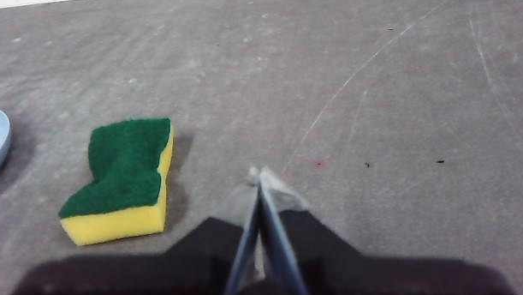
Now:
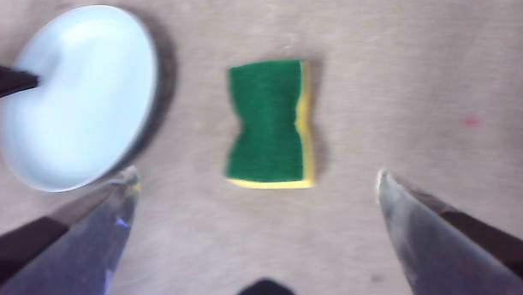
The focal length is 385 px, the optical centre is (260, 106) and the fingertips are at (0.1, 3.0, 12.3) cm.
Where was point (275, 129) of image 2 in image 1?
[133, 165]
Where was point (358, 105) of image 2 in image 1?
[220, 164]
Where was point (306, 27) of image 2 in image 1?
[178, 118]
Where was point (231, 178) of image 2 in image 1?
[66, 216]
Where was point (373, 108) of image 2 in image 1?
[234, 164]
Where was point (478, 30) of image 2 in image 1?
[318, 110]
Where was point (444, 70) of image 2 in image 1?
[296, 135]
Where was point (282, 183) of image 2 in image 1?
[127, 215]
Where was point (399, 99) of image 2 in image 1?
[257, 155]
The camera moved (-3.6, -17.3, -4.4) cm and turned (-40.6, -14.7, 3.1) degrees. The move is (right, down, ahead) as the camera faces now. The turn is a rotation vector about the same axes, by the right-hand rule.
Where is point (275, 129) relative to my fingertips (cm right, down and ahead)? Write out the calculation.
Same point in image 1: (133, 165)
Lens distortion: small
Without the rotation = (133, 165) rotated by (40.6, 14.7, -3.1) degrees = (225, -125)
Parallax in y = -125 − 129 = -254 px
Pixels from centre = -125 − 106 = -231 px
Depth = (focal length × move down − pixels from centre × move ahead) ÷ parallax = (385 × (-17.3) − (-231) × (-4.4)) ÷ (-254) = (-6660.5 − 1016.4) ÷ (-254) = -7676.9 ÷ (-254) = 30.2 cm
Right of the camera = (x − centre x) × depth ÷ focal length = (275 − 260) × 30.2 ÷ 385 = 1.2 cm
Down from the camera = (y − centre y) × depth ÷ focal length = (129 − 106) × 30.2 ÷ 385 = 1.8 cm
From the fingertips = (right, down, depth) − fingertips = (1.2, 1.8, 30.2) − (0.1, 3.0, 12.3) = (1.1, -1.2, 17.9) cm
Between the fingers? no
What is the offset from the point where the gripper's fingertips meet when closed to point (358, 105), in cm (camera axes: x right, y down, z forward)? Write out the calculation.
Same point in image 1: (220, 164)
Lens distortion: small
Without the rotation = (220, 164) rotated by (40.6, 14.7, -3.1) degrees = (321, -138)
Parallax in y = -138 − 105 = -243 px
Pixels from centre = -138 − 106 = -244 px
Depth = (focal length × move down − pixels from centre × move ahead) ÷ parallax = (385 × (-17.3) − (-244) × (-4.4)) ÷ (-243) = (-6660.5 − 1073.6) ÷ (-243) = -7734.1 ÷ (-243) = 31.8 cm
Right of the camera = (x − centre x) × depth ÷ focal length = (358 − 260) × 31.8 ÷ 385 = 8.1 cm
Down from the camera = (y − centre y) × depth ÷ focal length = (105 − 106) × 31.8 ÷ 385 = -0.1 cm
From the fingertips = (right, down, depth) − fingertips = (8.1, -0.1, 31.8) − (0.1, 3.0, 12.3) = (8.0, -3.1, 19.5) cm
Between the fingers? no
